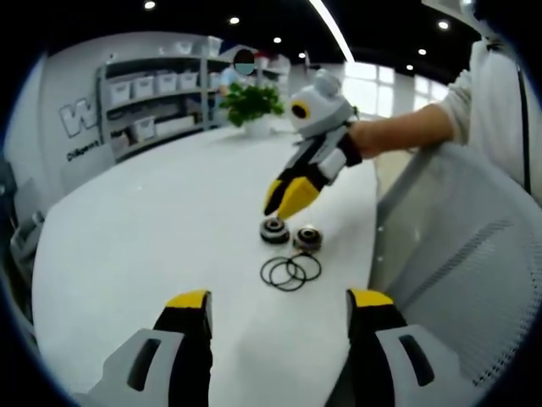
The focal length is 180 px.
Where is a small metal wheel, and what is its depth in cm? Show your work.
Location: (273, 231)
Endpoints: (260, 231), (288, 231)
Span in pixels = 288 - 260 = 28 px
Real span ≈ 3.9 cm
Distance from the camera = focal length × real span / span in pixels = 180 × 3.9 / 28 = 25.1 cm
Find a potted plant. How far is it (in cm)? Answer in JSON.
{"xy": [249, 105], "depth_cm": 77.2}
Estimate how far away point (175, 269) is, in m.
0.207
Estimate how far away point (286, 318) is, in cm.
16.1
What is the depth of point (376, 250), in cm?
28.2
